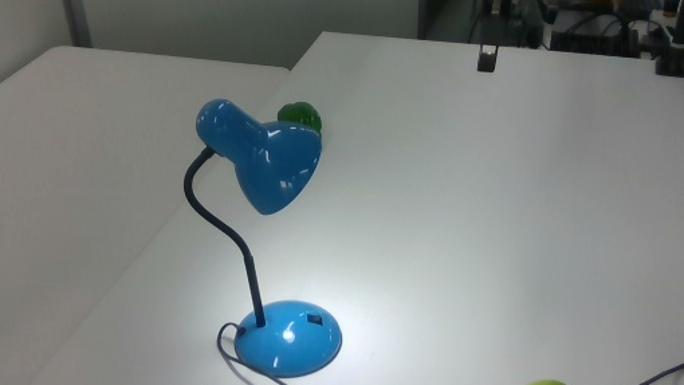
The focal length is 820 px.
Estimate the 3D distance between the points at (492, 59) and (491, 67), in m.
0.01
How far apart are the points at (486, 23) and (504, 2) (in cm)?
3.3
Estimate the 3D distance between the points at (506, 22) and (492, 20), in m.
0.04
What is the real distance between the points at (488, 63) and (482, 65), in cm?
0.9
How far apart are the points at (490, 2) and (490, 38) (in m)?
0.04
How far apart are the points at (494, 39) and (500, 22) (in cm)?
3.8
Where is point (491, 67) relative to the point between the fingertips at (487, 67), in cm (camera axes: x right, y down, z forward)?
0.2, 0.3, -1.3
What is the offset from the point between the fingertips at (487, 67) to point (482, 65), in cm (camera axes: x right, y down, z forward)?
-1.0, 0.0, -1.4
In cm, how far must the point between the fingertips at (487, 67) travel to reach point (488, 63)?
1.8
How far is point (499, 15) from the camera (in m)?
0.95
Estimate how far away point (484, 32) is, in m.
0.98
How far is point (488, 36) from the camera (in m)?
0.99
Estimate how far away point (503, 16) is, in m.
0.95
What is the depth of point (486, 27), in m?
0.97
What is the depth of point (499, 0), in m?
0.95
